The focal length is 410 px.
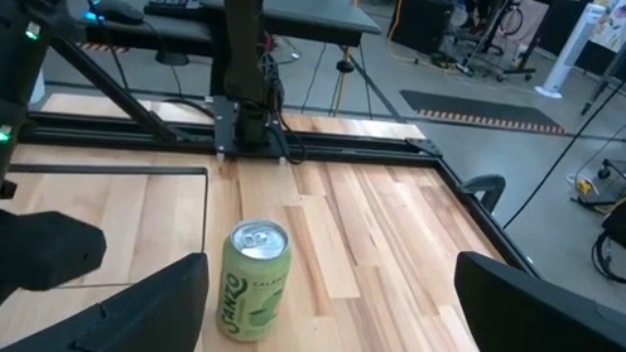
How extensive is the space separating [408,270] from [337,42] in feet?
2.42

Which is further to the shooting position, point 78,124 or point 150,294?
point 78,124

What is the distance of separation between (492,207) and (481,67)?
4.44 meters

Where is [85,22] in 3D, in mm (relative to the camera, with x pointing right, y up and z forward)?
(-537, 362, 955)

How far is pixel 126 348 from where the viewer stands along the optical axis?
0.06m

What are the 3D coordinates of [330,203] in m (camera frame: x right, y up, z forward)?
(0.026, -0.044, 0.645)

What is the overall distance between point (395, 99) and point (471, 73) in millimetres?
1541

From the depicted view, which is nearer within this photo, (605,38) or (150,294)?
(150,294)

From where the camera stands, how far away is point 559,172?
115.91 inches

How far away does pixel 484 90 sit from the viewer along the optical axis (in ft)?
13.69

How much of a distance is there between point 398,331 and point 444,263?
15.7 centimetres

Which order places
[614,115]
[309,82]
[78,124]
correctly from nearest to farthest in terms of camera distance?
1. [78,124]
2. [309,82]
3. [614,115]

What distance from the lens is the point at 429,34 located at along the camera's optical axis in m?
4.79

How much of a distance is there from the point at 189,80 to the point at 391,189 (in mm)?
2519

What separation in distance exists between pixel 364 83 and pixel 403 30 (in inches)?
66.35

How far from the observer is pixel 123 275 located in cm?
45.0

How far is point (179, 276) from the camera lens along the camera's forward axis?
0.283ft

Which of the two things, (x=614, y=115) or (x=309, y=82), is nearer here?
(x=309, y=82)

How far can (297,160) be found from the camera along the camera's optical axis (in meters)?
0.73

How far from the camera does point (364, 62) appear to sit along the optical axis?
4.13m

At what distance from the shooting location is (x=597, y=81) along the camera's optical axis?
16.783 feet

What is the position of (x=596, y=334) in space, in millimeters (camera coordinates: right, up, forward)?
(44, -25, 63)

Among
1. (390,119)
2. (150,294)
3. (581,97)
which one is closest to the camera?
(150,294)
